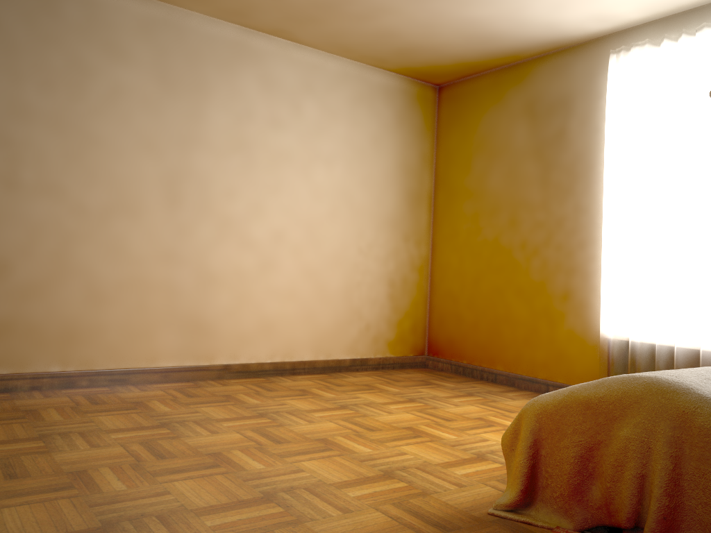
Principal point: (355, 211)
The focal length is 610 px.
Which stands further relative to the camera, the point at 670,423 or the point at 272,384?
the point at 272,384

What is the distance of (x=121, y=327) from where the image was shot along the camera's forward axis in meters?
3.80

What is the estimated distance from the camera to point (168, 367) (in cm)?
395

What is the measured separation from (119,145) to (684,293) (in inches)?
137

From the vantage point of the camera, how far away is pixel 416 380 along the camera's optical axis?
453cm

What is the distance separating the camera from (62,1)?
369 cm

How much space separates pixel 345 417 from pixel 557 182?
7.47 ft

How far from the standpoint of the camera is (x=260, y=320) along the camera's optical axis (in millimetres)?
4357

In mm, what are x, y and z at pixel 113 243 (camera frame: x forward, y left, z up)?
(3792, 1496, -202)

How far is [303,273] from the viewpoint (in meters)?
4.59

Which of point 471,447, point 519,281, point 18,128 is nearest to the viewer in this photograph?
point 471,447

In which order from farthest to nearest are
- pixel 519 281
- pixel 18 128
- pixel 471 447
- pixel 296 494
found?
pixel 519 281 → pixel 18 128 → pixel 471 447 → pixel 296 494

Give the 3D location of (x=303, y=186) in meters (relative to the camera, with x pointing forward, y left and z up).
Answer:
(4.62, 0.39, 0.19)

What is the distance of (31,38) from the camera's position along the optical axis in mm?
3580

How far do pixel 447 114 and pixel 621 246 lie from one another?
80.7 inches

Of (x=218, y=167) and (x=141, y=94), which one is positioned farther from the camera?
(x=218, y=167)

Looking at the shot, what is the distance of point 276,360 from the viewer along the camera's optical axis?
4418 mm

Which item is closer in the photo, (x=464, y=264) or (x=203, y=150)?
(x=203, y=150)

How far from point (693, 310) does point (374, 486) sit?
7.45ft

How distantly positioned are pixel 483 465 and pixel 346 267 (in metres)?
2.44

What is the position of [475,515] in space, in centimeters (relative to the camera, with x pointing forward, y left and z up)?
(199, -39, -99)

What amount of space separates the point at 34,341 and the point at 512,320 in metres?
3.19

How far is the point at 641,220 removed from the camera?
12.2ft
